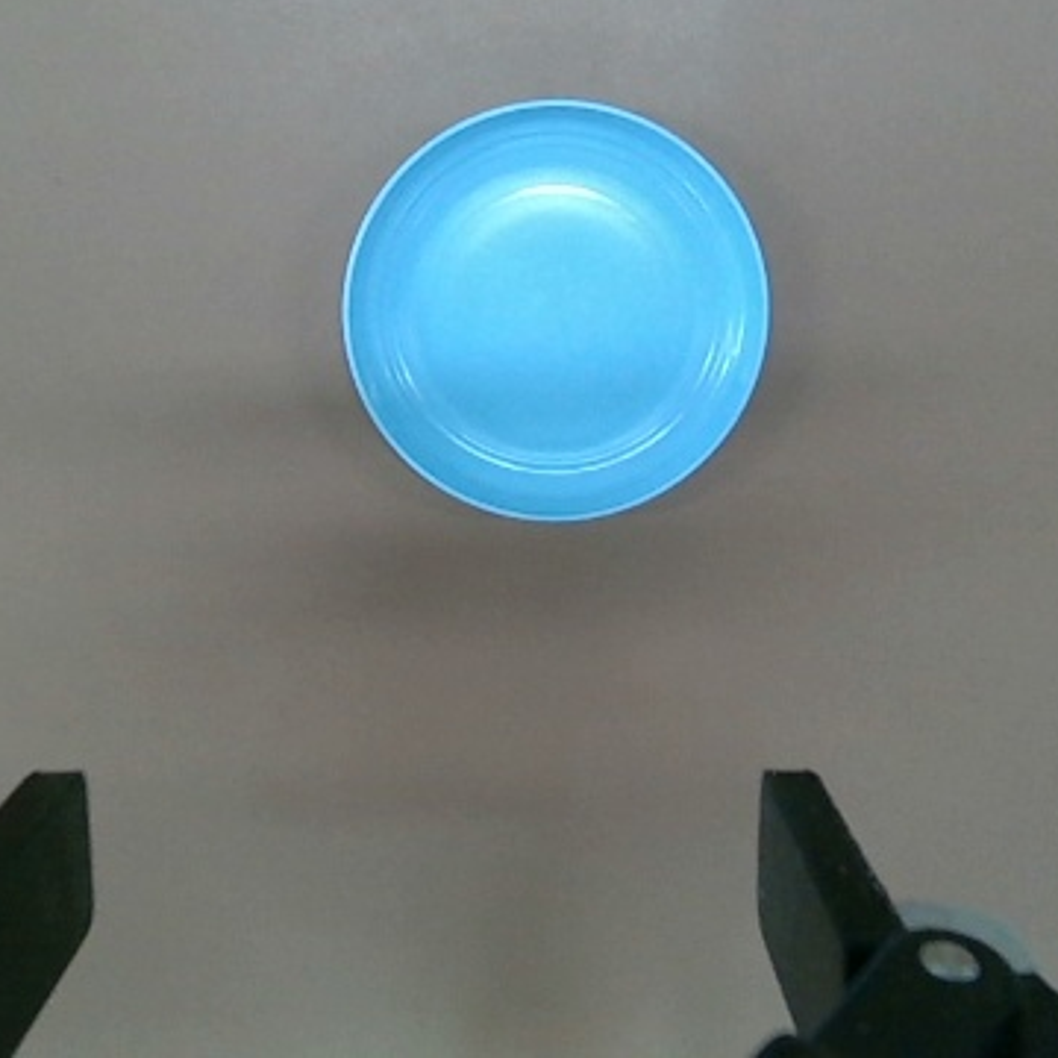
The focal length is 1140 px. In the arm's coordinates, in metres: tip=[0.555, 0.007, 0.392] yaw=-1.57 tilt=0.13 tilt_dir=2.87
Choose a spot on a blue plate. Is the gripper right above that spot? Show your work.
Blue plate: pixel (559, 310)
Spot straight below the gripper: (506, 321)
Offset right in the picture ~ 0.025 m
Offset up in the picture ~ 0.005 m
Picture right, in the arm's axes = (cos(yaw), sin(yaw)) = (cos(-1.57), sin(-1.57)) = (0.001, -1.000)
Picture up, in the arm's axes = (-sin(yaw), cos(yaw)) = (1.000, 0.001)
Move = offset right * picture right + offset up * picture up = 0.025 * (0.001, -1.000) + 0.005 * (1.000, 0.001) = (0.005, -0.025) m
New position = tip + move = (0.555, 0.007) + (0.005, -0.025) = (0.560, -0.018) m
Distance to move = sqrt(0.005**2 + (-0.025)**2) = 0.025 m
Lined up (within 0.02 m)? 0.025 >= 0.02, so no
